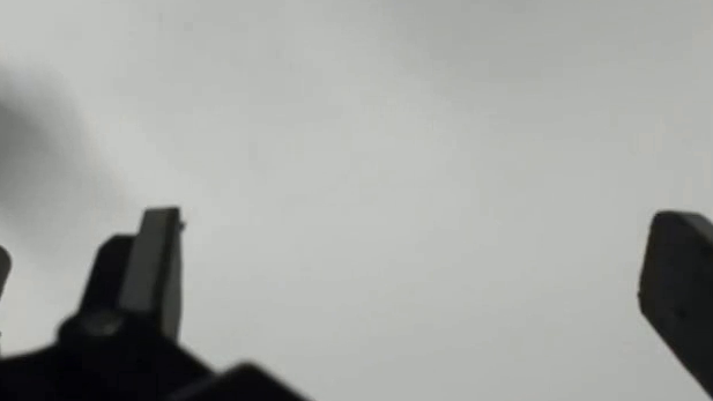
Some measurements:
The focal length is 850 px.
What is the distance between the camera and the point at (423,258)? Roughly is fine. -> 71 centimetres
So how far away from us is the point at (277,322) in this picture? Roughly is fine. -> 71 centimetres
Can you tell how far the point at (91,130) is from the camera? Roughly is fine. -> 62 centimetres
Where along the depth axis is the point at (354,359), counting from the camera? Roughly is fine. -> 73 centimetres
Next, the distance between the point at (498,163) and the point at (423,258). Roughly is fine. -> 10 centimetres
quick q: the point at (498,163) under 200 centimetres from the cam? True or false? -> true
